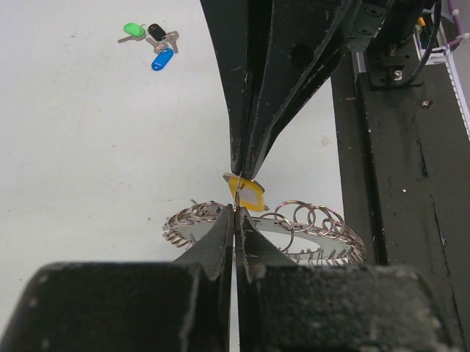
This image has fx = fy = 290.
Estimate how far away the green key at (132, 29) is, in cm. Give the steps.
Actual span ≈ 4.0 cm
Edge pixels: (123, 29), (144, 29)
Apparent span = 144 − 123 = 21 px
Distance = focal length × actual span / apparent span = 290 × 4.0 / 21 = 55.2 cm
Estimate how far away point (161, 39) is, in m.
0.503
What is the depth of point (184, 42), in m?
0.497
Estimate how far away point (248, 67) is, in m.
0.111
